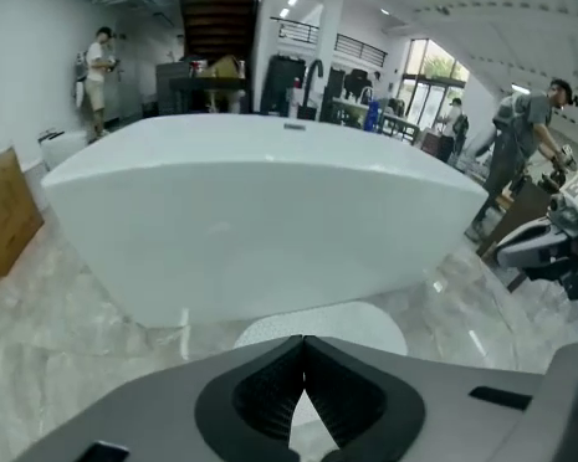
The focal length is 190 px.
In this picture, how far from the camera is the mat at (341, 322)?
It's 699 mm away.
Estimate the distance from the camera to the tub at (266, 221).
Looks like 414 mm.
I'd like to know how much farther the spot at pixel (243, 256) is than the spot at pixel (180, 229) from where the camera is.
It's 90 mm deeper.
For this image, determine the depth of the spot at pixel (407, 206).
About 487 mm.
